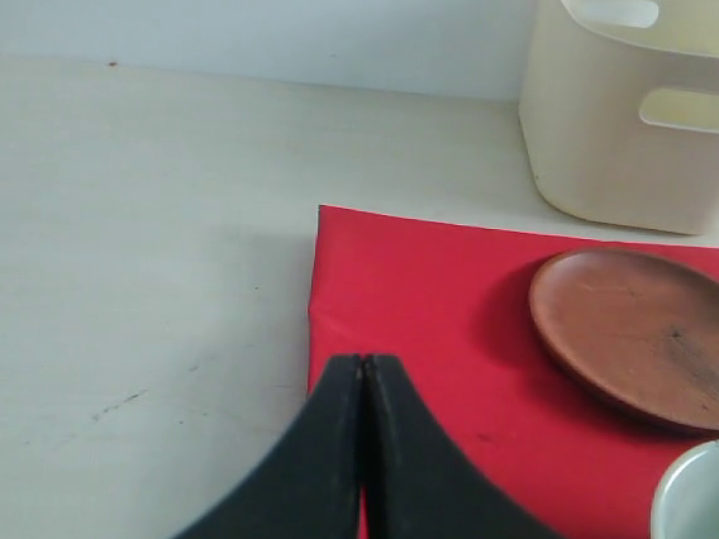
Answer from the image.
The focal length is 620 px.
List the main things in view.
Pale table, red mat, brown plate, cream bin, pale rounded object, dark gripper
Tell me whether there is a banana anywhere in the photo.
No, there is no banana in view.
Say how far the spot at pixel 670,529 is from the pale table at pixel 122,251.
34.6 cm
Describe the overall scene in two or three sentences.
A pale tabletop is partly covered by a flat red cloth or mat, with a round brown plate resting on it at the right. A cream-colored bin with cutout handles stands behind it, and part of a pale, rounded object shows in the lower right corner. Dark gripper fingers reach in from the bottom of the view.
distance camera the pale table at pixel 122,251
42.0 cm
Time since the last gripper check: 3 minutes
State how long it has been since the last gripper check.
3 minutes
